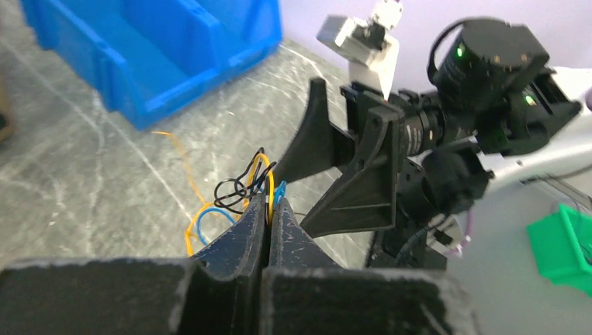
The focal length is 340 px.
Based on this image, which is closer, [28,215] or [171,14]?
[28,215]

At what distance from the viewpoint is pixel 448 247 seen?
55.0cm

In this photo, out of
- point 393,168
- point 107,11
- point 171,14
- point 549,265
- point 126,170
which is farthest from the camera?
point 549,265

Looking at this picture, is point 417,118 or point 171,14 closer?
point 417,118

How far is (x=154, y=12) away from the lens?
49.3 cm

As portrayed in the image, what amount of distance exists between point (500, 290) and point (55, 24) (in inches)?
29.47

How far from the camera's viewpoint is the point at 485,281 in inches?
21.55

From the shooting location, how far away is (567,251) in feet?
1.87

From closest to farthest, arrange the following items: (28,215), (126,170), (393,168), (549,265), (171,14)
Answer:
(393,168), (28,215), (126,170), (171,14), (549,265)

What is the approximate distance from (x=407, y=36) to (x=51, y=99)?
0.60 metres

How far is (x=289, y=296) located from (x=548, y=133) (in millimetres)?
361

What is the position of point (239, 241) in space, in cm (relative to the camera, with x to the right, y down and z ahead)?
(-1.6, 2.1, 9.3)

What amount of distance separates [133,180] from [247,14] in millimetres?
357

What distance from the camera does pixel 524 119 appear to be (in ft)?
0.95

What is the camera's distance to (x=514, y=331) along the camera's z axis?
51.7cm

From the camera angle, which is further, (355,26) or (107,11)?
(107,11)

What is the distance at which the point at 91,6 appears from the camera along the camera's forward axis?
0.50 m

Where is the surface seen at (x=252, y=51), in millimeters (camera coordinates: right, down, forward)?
(-71, -188, 540)

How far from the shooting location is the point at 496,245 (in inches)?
23.72

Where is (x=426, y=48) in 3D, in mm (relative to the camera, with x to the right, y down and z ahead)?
(253, -231, 650)

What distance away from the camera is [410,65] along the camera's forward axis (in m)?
0.69

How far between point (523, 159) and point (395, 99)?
233 mm

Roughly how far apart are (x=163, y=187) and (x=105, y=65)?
0.520 feet
